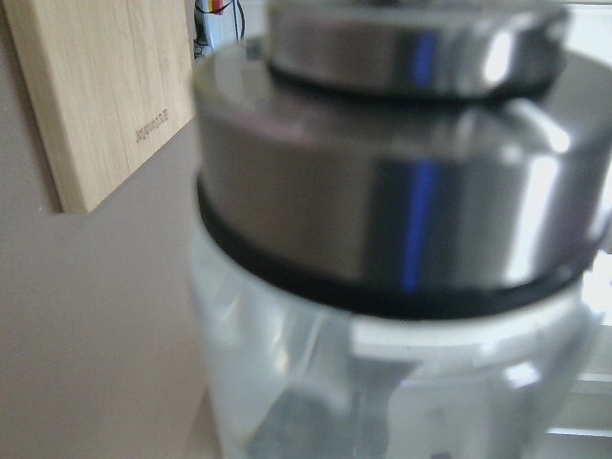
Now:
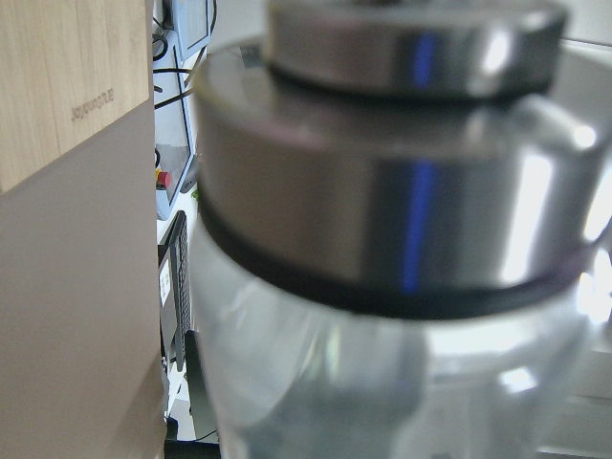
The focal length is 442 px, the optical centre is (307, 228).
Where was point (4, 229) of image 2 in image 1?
[89, 244]
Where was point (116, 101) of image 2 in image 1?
[170, 120]
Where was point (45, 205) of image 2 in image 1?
[119, 220]
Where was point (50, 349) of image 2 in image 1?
[133, 352]
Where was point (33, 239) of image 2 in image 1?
[113, 252]
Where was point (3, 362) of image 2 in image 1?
[97, 365]
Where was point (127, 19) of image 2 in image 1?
[173, 43]
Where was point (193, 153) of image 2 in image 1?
hidden
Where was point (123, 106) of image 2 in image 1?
[177, 124]
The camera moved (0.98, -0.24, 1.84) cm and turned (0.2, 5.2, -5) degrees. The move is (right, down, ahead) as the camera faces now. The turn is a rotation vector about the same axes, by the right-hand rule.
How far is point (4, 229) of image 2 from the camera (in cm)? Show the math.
Same point in image 1: (89, 244)
Lens distortion: small
Without the rotation = (89, 244) rotated by (-0.2, -5.2, 5) degrees = (36, 225)
Disparity in x = 36 − 4 = 32 px
Pixels from centre = 36 − 307 = -271 px
Depth = (focal length × move right − pixels from centre × move ahead) ÷ disparity = (442 × 0.98 − (-271) × 1.84) ÷ 32 = (433.16 − (-498.64)) ÷ 32 = 931.8 ÷ 32 = 29.1 cm
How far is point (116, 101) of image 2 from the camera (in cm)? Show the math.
Same point in image 1: (170, 120)
Lens distortion: small
Without the rotation = (170, 120) rotated by (-0.2, -5.2, 5) degrees = (135, 105)
Disparity in x = 135 − 116 = 19 px
Pixels from centre = 135 − 307 = -172 px
Depth = (focal length × move right − pixels from centre × move ahead) ÷ disparity = (442 × 0.98 − (-172) × 1.84) ÷ 19 = (433.16 − (-316.48)) ÷ 19 = 749.64 ÷ 19 = 39.5 cm
